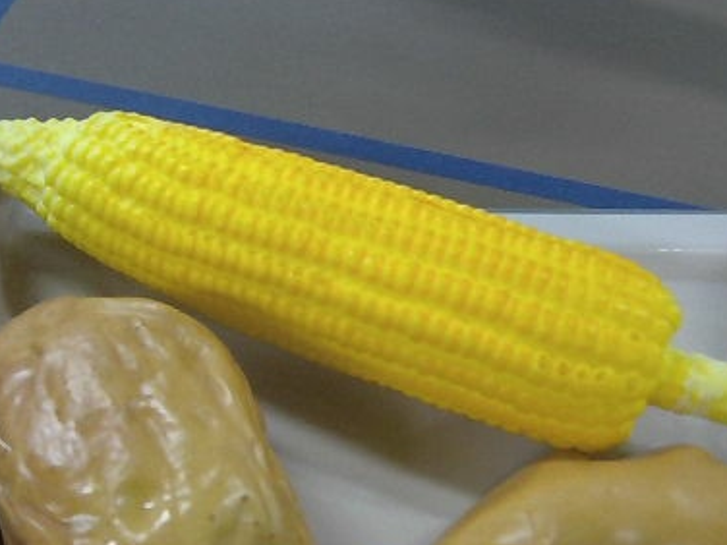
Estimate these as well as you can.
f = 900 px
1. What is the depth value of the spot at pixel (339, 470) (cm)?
22.0
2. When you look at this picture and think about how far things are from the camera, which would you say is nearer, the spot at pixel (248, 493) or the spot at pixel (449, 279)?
spot at pixel (248, 493)
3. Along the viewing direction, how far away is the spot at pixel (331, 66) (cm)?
31.0
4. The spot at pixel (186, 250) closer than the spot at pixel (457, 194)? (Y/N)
Y
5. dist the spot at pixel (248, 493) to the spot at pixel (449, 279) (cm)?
6.7
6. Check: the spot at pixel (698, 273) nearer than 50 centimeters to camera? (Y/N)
Y
